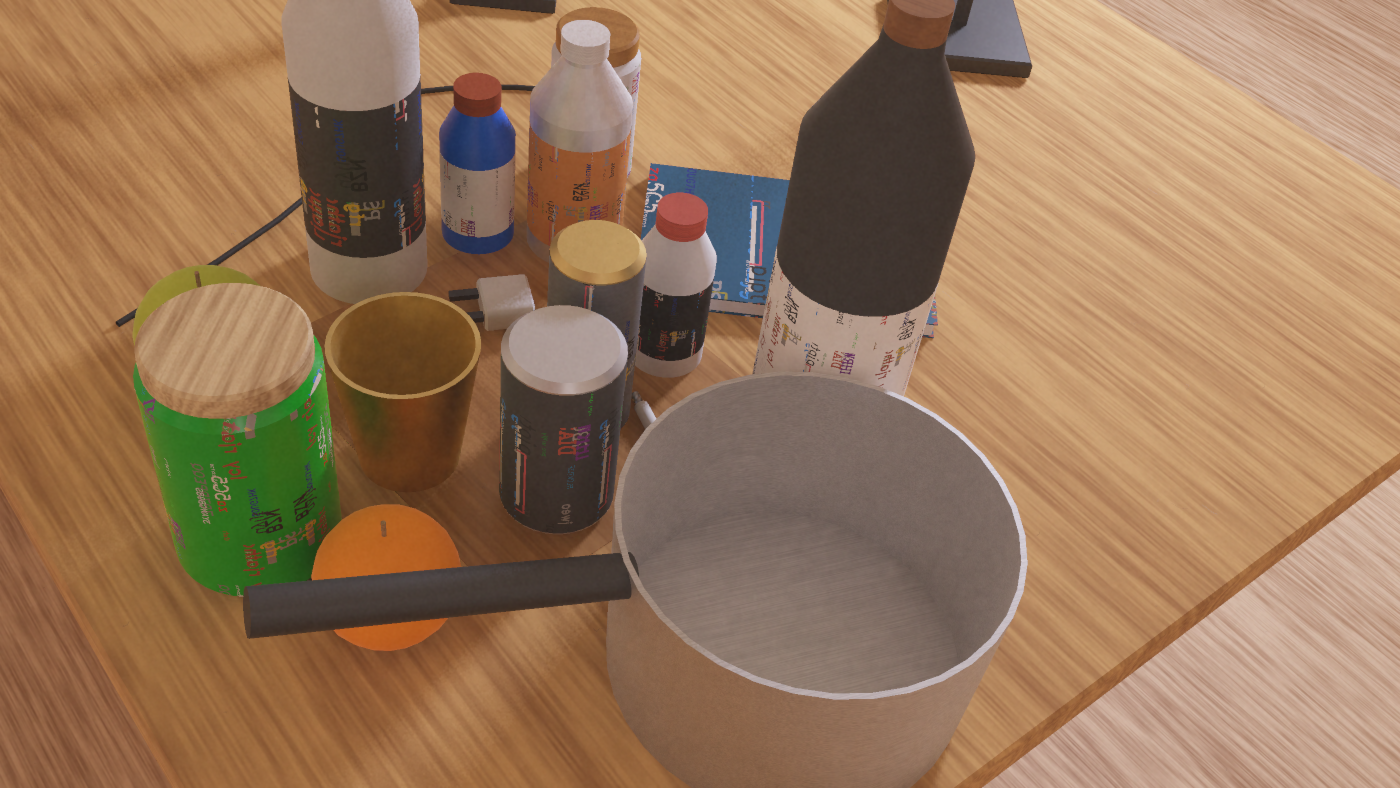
[request] What's farther from the viewpoint: the jar at (238, 433) or the cup at (405, 363)? Answer in JSON.
[reply] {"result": "cup"}
[request] Depth estimate for the can at (560, 417), please. In inches, please. Answer in JSON.
[reply] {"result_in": 28.7}
[request] I'd like to know the distance between point (920, 657) and the cup at (405, 363). In inches, please. Answer in JSON.
[reply] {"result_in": 13.2}
[request] Give an estimate of the distance between the bottle at (870, 209) and the can at (560, 417). In inches, please. Answer in JSON.
[reply] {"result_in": 7.5}
[request] Checking: how far is the bottle at (870, 209) from my camera right now (inches)? Answer in JSON.
[reply] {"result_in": 26.7}
